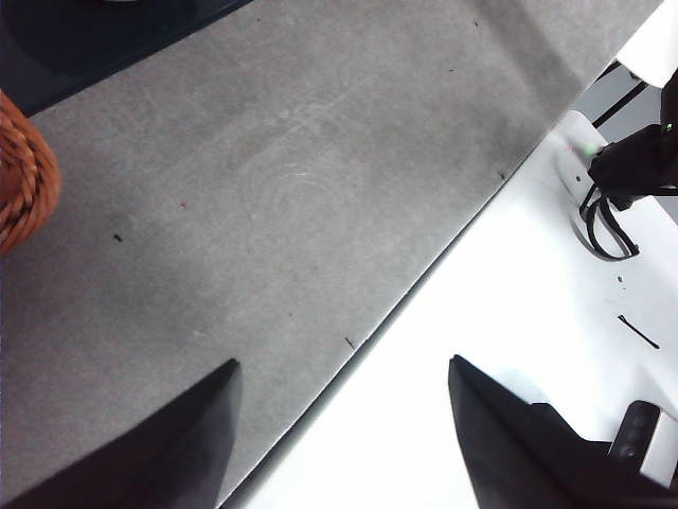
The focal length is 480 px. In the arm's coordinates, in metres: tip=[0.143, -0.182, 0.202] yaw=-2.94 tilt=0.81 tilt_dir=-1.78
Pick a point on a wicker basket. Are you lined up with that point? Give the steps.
Wicker basket: pixel (29, 169)
Going straight down, the gripper lands at: (227, 410)
Offset right in the picture ≈ -0.107 m
Offset up in the picture ≈ 0.096 m
Picture right, in the arm's axes = (cos(yaw), sin(yaw)) = (cos(-2.94), sin(-2.94)) = (-0.980, -0.200)
Picture up, in the arm's axes = (-sin(yaw), cos(yaw)) = (0.200, -0.980)
Move = offset right * picture right + offset up * picture up = -0.107 * (-0.980, -0.200) + 0.096 * (0.200, -0.980) = (0.124, -0.073) m
Target = tip + move = (0.143, -0.182) + (0.124, -0.073) = (0.267, -0.255) m
Length of the move = sqrt(0.124^2 + (-0.073)^2) = 0.144 m
Lined up (within 0.02 m)? 0.144 >= 0.02, so no
